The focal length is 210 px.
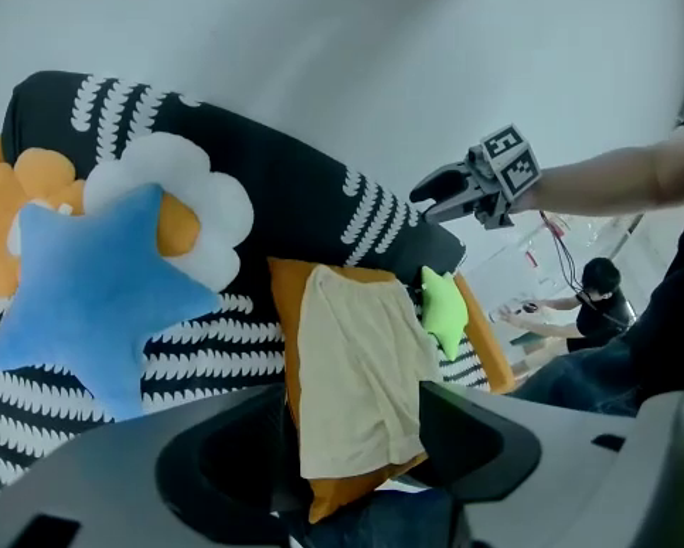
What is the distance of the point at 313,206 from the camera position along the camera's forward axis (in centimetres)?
52.6

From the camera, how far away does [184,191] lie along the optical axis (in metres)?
0.332

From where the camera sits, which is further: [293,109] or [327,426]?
[293,109]

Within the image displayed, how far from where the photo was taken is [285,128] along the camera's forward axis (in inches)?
16.96

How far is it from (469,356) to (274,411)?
3.454 ft

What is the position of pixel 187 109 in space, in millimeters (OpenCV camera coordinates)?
(-298, -312, 302)

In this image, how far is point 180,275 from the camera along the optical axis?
12.12 inches

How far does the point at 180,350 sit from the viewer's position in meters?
0.314

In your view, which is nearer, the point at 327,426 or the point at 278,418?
the point at 278,418

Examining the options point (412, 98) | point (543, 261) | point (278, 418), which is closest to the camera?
point (278, 418)

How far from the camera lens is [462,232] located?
0.940 meters

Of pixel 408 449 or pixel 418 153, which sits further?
pixel 418 153

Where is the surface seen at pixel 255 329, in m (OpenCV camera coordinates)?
(-0.182, 0.116, 0.428)

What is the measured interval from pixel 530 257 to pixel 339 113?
1.418m

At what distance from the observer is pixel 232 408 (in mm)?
74

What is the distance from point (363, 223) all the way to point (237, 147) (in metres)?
0.385

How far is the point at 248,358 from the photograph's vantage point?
37.8 cm

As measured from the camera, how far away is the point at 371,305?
487mm

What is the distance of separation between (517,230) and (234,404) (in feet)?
4.927

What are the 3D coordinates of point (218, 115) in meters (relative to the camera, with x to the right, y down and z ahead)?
(-0.249, -0.316, 0.341)

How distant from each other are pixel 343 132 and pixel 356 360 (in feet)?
1.695

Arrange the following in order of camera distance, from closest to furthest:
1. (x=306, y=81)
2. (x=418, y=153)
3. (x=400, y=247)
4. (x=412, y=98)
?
1. (x=306, y=81)
2. (x=412, y=98)
3. (x=418, y=153)
4. (x=400, y=247)

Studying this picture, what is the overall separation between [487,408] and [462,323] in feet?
2.963
